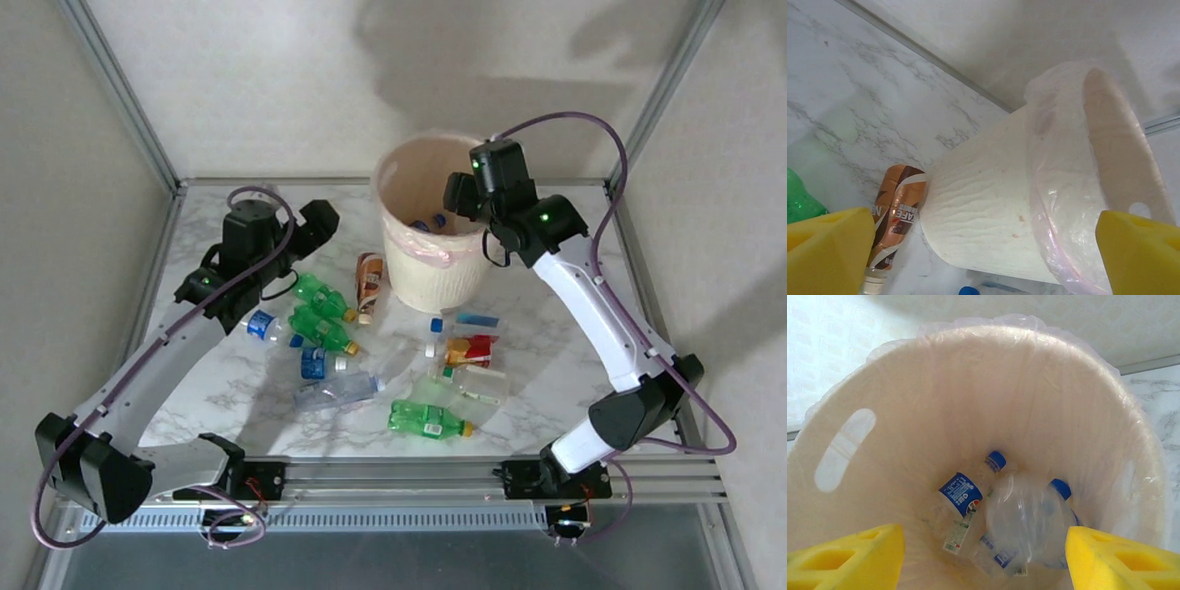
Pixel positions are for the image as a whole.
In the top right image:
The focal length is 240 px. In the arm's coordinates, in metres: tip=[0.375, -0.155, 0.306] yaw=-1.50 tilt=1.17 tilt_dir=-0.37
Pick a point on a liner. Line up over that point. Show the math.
Liner: pixel (1057, 203)
Where the gripper would land: (812, 248)
Offset right in the image ~ 0.114 m
Offset up in the image ~ 0.033 m
Image right, in the arm's axes = (cos(yaw), sin(yaw)) = (cos(-1.50), sin(-1.50)) = (0.071, -0.997)
Image up, in the arm's axes = (-sin(yaw), cos(yaw)) = (0.997, 0.071)
Move = offset right * image right + offset up * image up = 0.114 * (0.071, -0.997) + 0.033 * (0.997, 0.071) = (0.041, -0.111) m
Goal = tip + move = (0.375, -0.155) + (0.041, -0.111) = (0.416, -0.266) m
Distance to move = sqrt(0.041**2 + (-0.111)**2) = 0.118 m
Already lined up (within 0.02 m)? 0.118 >= 0.02, so no
